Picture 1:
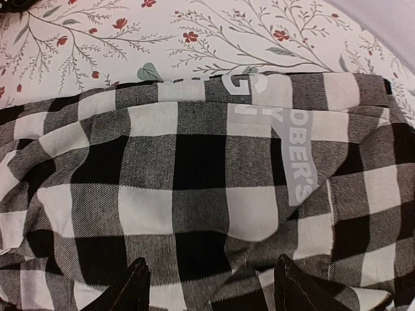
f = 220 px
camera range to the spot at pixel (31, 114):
0.16 meters
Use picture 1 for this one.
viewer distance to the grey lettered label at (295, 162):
0.16 meters
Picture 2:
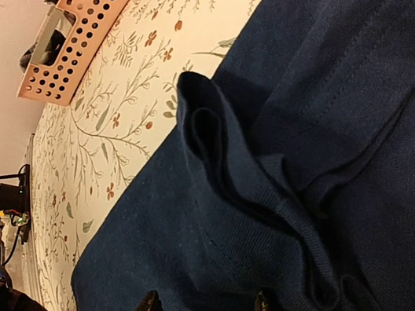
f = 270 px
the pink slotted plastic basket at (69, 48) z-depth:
0.31 meters
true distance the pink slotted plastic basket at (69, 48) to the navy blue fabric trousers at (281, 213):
0.35 meters
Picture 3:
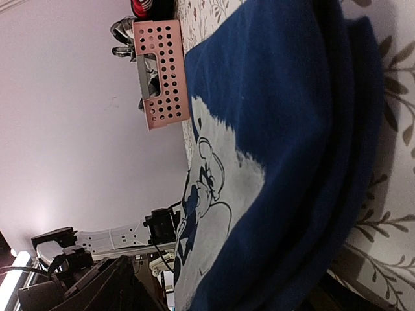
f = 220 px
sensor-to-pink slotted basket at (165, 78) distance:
0.37 meters
